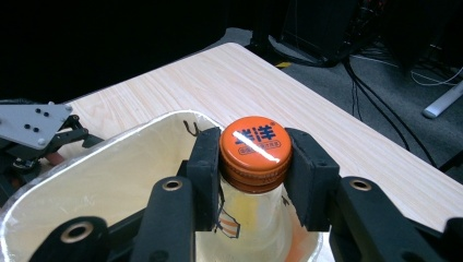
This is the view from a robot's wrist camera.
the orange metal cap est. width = 1 in
